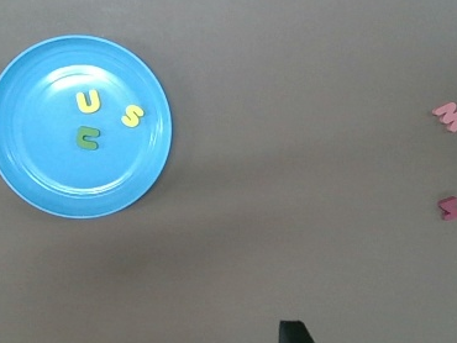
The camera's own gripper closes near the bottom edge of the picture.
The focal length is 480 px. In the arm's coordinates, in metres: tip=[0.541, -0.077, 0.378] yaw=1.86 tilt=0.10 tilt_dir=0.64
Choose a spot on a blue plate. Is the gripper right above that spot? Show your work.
Blue plate: pixel (79, 114)
Going straight down, the gripper lands at: (148, 146)
Error right in the image ≈ -0.074 m
Error up in the image ≈ 0.038 m
Image right, in the arm's axes = (cos(yaw), sin(yaw)) = (cos(1.86), sin(1.86)) = (-0.285, 0.958)
Image up, in the arm's axes = (-sin(yaw), cos(yaw)) = (-0.958, -0.285)
Move = error right × image right + error up × image up = -0.074 × (-0.285, 0.958) + 0.038 × (-0.958, -0.285) = (-0.015, -0.082) m
Target = tip + move = (0.541, -0.077) + (-0.015, -0.082) = (0.526, -0.159) m
Distance to move = √((-0.015)² + (-0.082)²) = 0.083 m
Lined up (within 0.02 m)? 0.083 ≥ 0.02, so no
